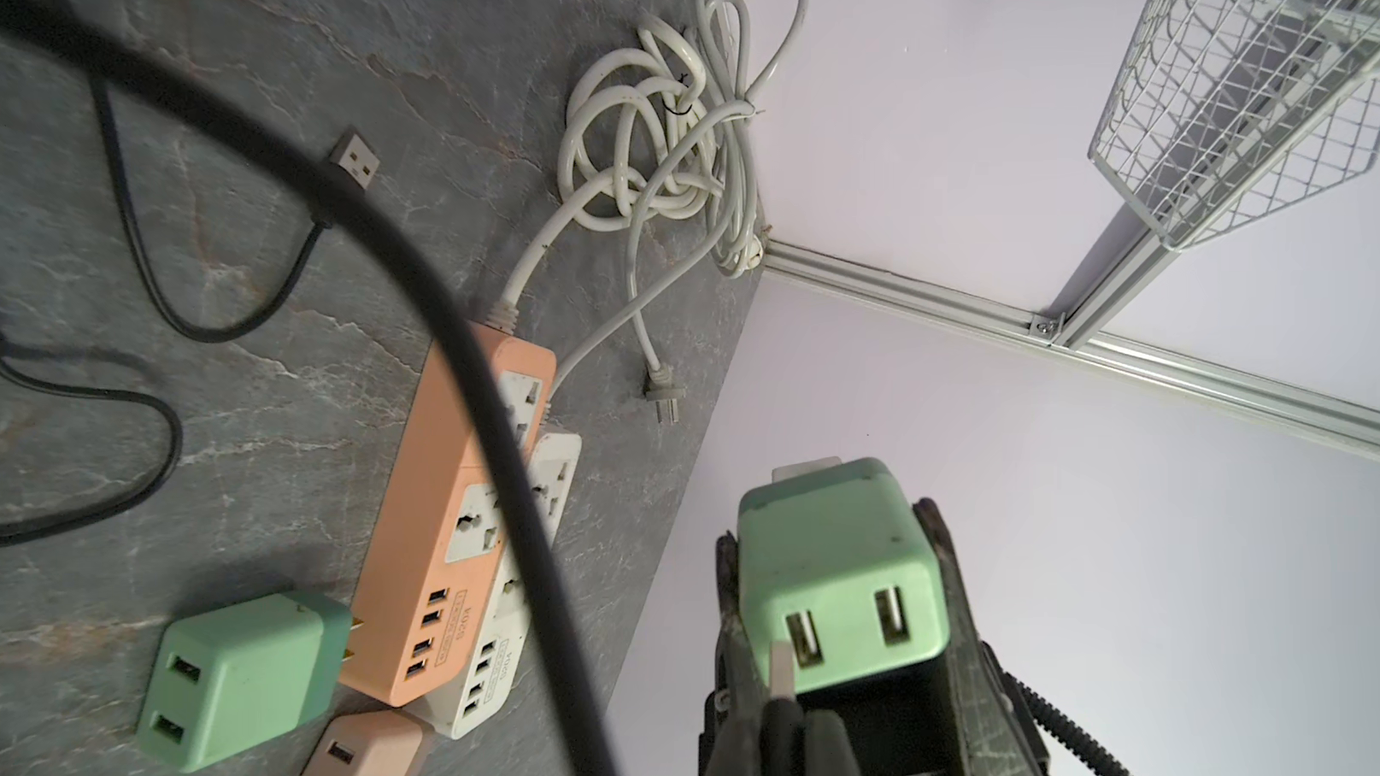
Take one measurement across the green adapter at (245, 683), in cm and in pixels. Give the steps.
Physical size ~ 4.5 cm
Edges: (215, 609), (269, 739)
Apparent size = sqrt((269 - 215)**2 + (739 - 609)**2) = 141 px
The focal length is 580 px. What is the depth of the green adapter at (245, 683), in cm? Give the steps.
Depth = focal length * physical size / apparent size = 580 * 4.5 / 141 = 18.5 cm
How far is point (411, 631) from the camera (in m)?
0.244
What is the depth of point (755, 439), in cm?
74.6
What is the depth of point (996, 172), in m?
0.539
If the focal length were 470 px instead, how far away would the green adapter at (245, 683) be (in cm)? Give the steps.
Depth = focal length * physical size / apparent size = 470 * 4.5 / 141 = 15.0 cm
